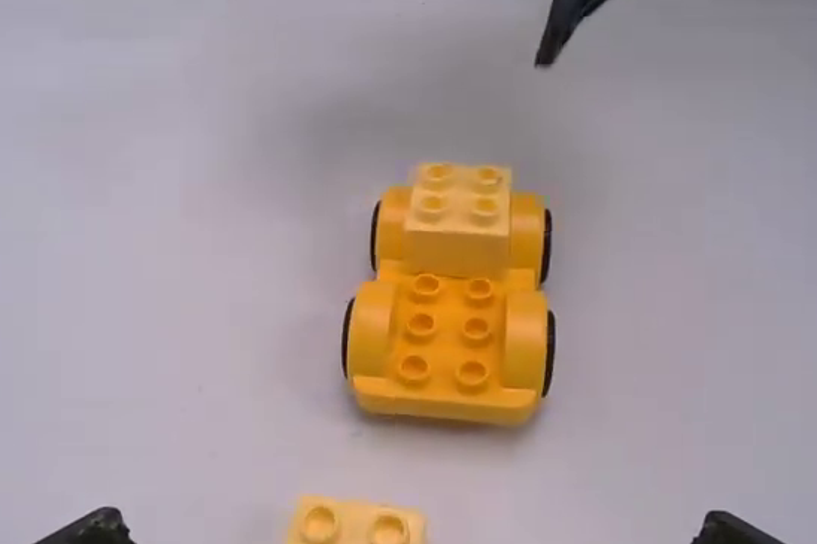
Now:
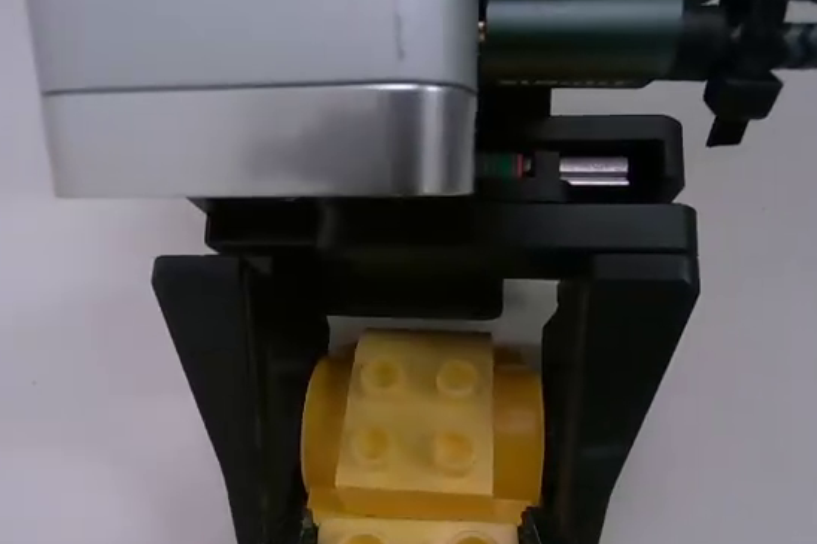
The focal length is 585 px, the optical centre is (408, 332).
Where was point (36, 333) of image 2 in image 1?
[184, 199]
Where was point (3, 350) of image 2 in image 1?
[160, 209]
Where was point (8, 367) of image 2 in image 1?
[164, 219]
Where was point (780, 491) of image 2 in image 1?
[745, 312]
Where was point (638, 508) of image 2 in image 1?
[638, 317]
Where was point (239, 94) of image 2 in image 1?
out of view
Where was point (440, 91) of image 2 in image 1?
out of view
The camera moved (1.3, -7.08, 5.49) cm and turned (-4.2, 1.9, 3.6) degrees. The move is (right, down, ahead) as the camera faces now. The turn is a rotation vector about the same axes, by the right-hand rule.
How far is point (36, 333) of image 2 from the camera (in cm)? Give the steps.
Same point in image 1: (184, 199)
Lens distortion: small
Corrected for the turn = (184, 199) rotated by (4.2, -1.9, -3.6) degrees = (147, 166)
Shift in y = 166 - 333 = -167 px
Pixels from centre = 166 - 332 = -166 px
Depth = (focal length * move down - pixels from centre * move ahead) / shift = (585 * (-7.08) - (-166) * 5.49) / (-167) = (-4141.8 - (-911.34)) / (-167) = -3230.46 / (-167) = 19.3 cm
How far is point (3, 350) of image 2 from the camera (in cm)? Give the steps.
Same point in image 1: (160, 209)
Lens distortion: small
Corrected for the turn = (160, 209) rotated by (4.2, -1.9, -3.6) degrees = (123, 178)
Shift in y = 178 - 350 = -172 px
Pixels from centre = 178 - 332 = -154 px
Depth = (focal length * move down - pixels from centre * move ahead) / shift = (585 * (-7.08) - (-154) * 5.49) / (-172) = (-4141.8 - (-845.46)) / (-172) = -3296.34 / (-172) = 19.2 cm
